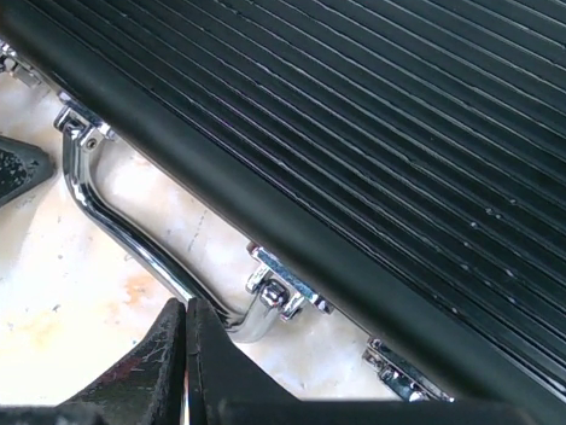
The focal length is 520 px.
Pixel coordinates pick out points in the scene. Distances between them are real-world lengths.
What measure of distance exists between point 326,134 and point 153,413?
0.089 m

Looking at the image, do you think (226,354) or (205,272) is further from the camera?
(205,272)

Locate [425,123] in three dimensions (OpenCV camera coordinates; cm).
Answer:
(3.3, -2.1, 13.2)

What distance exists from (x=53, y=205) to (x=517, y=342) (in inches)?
7.58

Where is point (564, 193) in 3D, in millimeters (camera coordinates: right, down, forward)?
(60, -4, 123)

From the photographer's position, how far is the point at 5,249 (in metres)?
0.226

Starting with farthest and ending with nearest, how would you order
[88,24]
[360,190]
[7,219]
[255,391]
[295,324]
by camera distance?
[7,219]
[295,324]
[88,24]
[360,190]
[255,391]

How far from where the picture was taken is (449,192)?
12.6 cm

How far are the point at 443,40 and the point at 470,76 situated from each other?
1.2 cm

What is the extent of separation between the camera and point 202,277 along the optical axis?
209 millimetres

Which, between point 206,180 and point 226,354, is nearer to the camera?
point 226,354

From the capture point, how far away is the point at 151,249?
0.211 m

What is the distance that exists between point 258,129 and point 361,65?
0.030 meters

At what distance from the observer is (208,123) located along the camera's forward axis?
0.145m

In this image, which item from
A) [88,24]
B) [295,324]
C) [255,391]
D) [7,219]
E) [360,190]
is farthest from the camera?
[7,219]

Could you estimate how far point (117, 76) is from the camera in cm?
15.1

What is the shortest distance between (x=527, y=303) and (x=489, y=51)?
6.1 cm

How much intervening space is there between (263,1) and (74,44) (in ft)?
0.198

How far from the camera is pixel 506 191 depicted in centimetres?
12.5

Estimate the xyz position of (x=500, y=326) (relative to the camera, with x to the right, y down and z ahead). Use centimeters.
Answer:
(4.5, 2.4, 11.5)

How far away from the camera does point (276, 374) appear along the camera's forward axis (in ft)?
0.641

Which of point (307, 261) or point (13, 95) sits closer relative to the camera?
point (307, 261)

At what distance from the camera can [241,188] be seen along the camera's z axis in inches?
5.50
